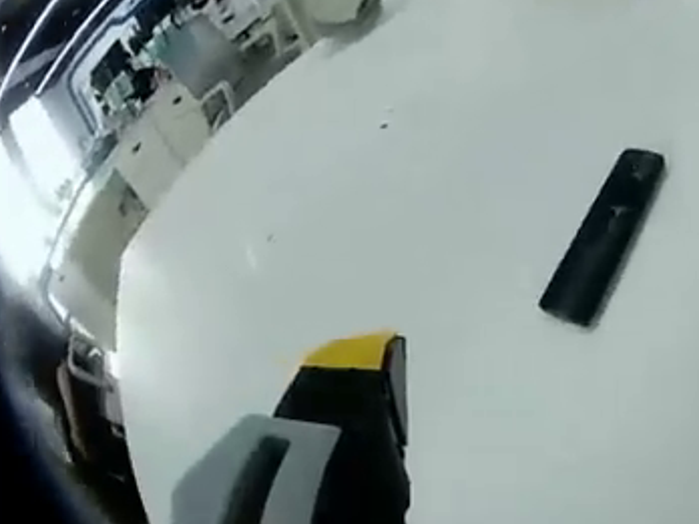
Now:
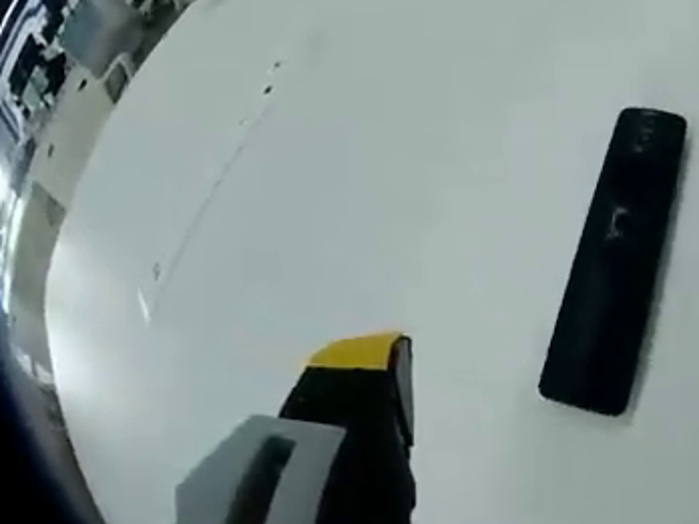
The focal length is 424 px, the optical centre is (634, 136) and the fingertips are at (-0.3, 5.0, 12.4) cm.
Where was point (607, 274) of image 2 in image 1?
[597, 245]
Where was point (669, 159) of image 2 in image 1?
[649, 182]
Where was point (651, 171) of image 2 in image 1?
[638, 188]
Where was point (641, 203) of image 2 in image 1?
[633, 206]
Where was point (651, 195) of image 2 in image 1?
[633, 202]
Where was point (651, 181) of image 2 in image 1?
[637, 195]
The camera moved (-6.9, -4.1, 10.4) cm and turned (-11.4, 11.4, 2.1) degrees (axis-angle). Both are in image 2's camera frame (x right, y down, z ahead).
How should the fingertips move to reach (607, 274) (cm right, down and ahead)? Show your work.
Match in image 1: (597, 245)
Lens distortion: small
Without the rotation = (597, 245) rotated by (11.4, -11.4, -2.1) degrees = (514, 163)
Parallax in y = 163 - 274 = -111 px
Pixels from centre = 163 - 136 = 27 px
Depth = (focal length × move down - pixels from centre × move ahead) / parallax = (424 × (-4.1) - 27 × 10.4) / (-111) = (-1738.4 - 280.8) / (-111) = -2019.2 / (-111) = 18.2 cm
Right of the camera ≈ -1.2 cm
Down from the camera ≈ 6.1 cm
Offset = (right, down, depth) - fingertips = (-1.2, 6.1, 18.2) - (-0.3, 5.0, 12.4) = (-0.9, 1.1, 5.8) cm
Between the fingers? no
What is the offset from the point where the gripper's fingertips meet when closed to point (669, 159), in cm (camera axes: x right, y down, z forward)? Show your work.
Match in image 1: (649, 182)
Lens distortion: small
Without the rotation = (649, 182) rotated by (11.4, -11.4, -2.1) degrees = (564, 98)
Parallax in x = 564 - 669 = -105 px
Pixels from centre = 564 - 634 = -70 px
Depth = (focal length × move right - pixels from centre × move ahead) / parallax = (424 × (-6.9) - (-70) × 10.4) / (-105) = (-2925.6 - (-728)) / (-105) = -2197.6 / (-105) = 20.9 cm
Right of the camera = (x - centre x) × depth / focal length = (669 - 634) × 20.9 / 424 = 1.7 cm
Down from the camera = (y - centre y) × depth / focal length = (159 - 136) × 20.9 / 424 = 1.1 cm
Offset = (right, down, depth) - fingertips = (1.7, 1.1, 20.9) - (-0.3, 5.0, 12.4) = (2.0, -3.9, 8.5) cm
Between the fingers? no
